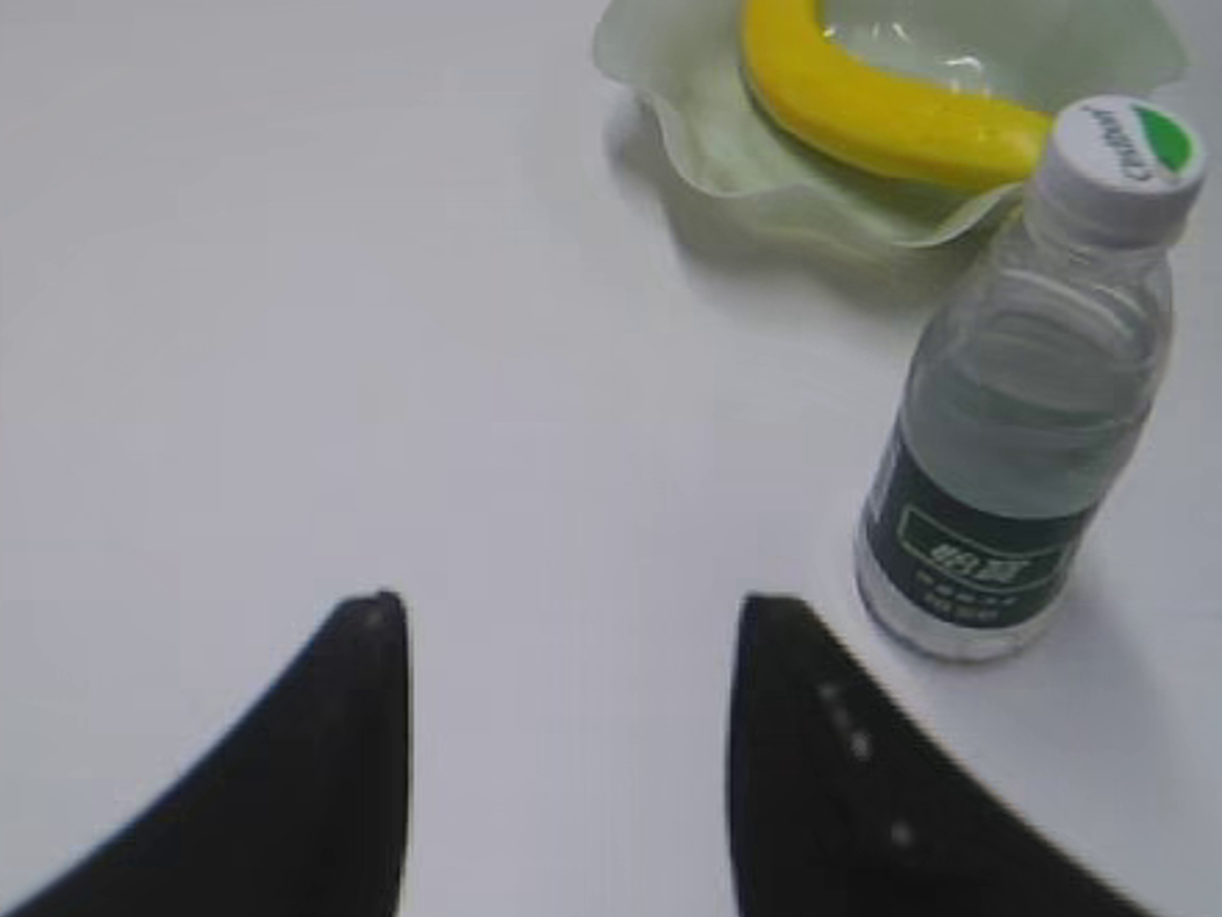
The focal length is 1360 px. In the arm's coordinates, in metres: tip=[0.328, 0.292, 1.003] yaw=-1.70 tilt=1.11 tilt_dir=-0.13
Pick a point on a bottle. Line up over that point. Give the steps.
Bottle: at (1040, 365)
Where the gripper would land: below the image
Error right in the image ~ 0.106 m
Error up in the image ~ 0.144 m
Image right, in the arm's axes = (cos(yaw), sin(yaw)) = (cos(-1.70), sin(-1.70)) = (-0.129, -0.992)
Image up, in the arm's axes = (-sin(yaw), cos(yaw)) = (0.992, -0.129)
Move = error right * image right + error up * image up = 0.106 * (-0.129, -0.992) + 0.144 * (0.992, -0.129) = (0.129, -0.124) m
Goal = tip + move = (0.328, 0.292) + (0.129, -0.124) = (0.457, 0.168) m
Length of the move = sqrt(0.129**2 + (-0.124)**2) = 0.179 m
Lined up to begin with (within 0.02 m)? 0.179 >= 0.02, so no
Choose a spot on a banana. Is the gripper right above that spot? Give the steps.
Banana: at (890, 126)
Where the gripper would land: below the image
Error right in the image ~ 0.119 m
Error up in the image ~ 0.330 m
Image right, in the arm's axes = (cos(yaw), sin(yaw)) = (cos(-1.70), sin(-1.70)) = (-0.129, -0.992)
Image up, in the arm's axes = (-sin(yaw), cos(yaw)) = (0.992, -0.129)
Move = error right * image right + error up * image up = 0.119 * (-0.129, -0.992) + 0.330 * (0.992, -0.129) = (0.312, -0.161) m
Goal = tip + move = (0.328, 0.292) + (0.312, -0.161) = (0.640, 0.131) m
Length of the move = sqrt(0.312**2 + (-0.161)**2) = 0.351 m
Lined up (within 0.02 m)? 0.351 >= 0.02, so no
